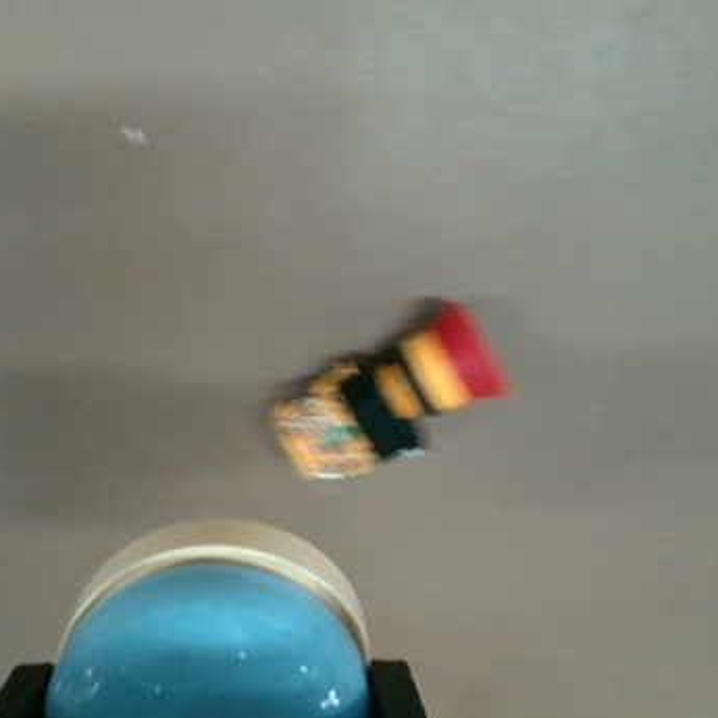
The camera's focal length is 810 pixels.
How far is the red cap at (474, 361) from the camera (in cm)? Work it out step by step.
Real span ≈ 3.6 cm
Opposite edges: (441, 307), (495, 395)
Span in pixels = √((495 - 441)² + (395 - 307)²) = 103 px
Depth = focal length · real span / span in pixels = 810 · 3.6 / 103 = 28.3 cm
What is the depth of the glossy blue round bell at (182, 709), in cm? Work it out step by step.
Real span ≈ 5.5 cm
Opposite edges: (45, 717), (369, 700)
Span in pixels = √((369 - 45)² + (717 - 700)²) = 324 px
Depth = focal length · real span / span in pixels = 810 · 5.5 / 324 = 13.8 cm
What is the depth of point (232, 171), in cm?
27.9
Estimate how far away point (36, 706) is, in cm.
14.1
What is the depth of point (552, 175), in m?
0.279
